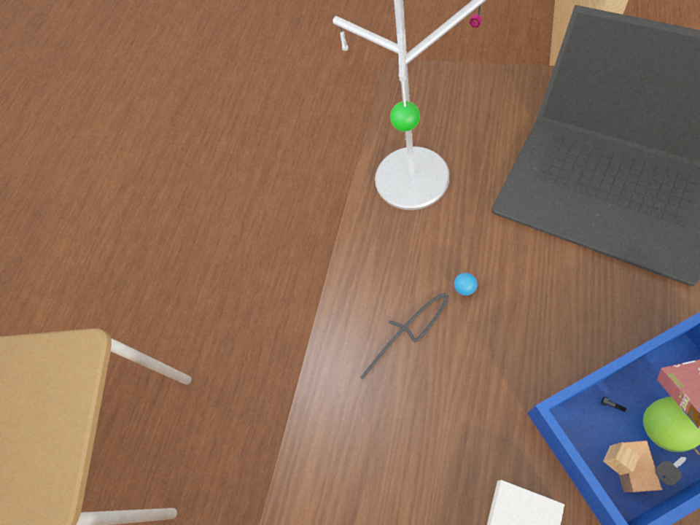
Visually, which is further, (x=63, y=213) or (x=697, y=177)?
(x=63, y=213)

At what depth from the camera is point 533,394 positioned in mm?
787

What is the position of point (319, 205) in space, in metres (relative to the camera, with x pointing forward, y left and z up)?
(1.767, 0.112, 0.208)

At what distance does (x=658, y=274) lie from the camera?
2.737 feet

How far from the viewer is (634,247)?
0.852 meters

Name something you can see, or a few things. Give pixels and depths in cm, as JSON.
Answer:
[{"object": "ball", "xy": [405, 116], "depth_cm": 68.8}, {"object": "block", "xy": [621, 459], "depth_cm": 65.9}]

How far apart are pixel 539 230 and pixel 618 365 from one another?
0.935 feet

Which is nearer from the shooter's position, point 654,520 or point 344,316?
point 654,520

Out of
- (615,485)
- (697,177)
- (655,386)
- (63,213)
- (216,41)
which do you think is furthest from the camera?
(216,41)

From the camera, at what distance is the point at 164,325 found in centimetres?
165.7

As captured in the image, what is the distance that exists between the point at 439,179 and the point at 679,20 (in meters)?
1.602

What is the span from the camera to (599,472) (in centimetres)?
72.3

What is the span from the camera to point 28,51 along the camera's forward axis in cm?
243.6

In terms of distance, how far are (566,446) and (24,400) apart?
1133mm

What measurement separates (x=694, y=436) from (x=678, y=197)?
1.423ft

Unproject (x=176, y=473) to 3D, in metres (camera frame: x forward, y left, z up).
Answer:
(1.440, 0.514, -0.624)

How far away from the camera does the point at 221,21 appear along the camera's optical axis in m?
2.299

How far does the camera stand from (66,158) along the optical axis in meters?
2.072
